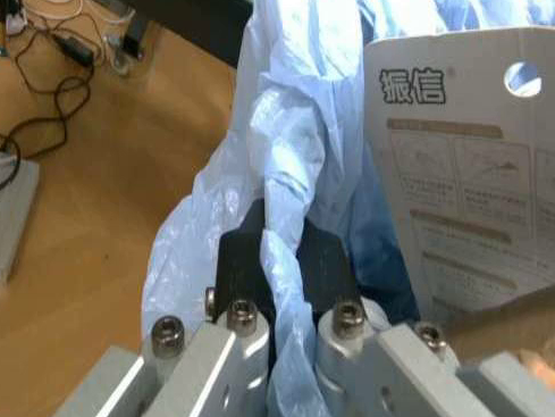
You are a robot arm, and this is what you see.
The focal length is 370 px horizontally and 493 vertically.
the spot at pixel [102, 46] distance from lens	129 cm.
spatial distance the spot at pixel [202, 93] to the spot at pixel [78, 10]	51 cm.
closest to lens, the spot at pixel [28, 44] or the spot at pixel [78, 10]	The spot at pixel [28, 44].
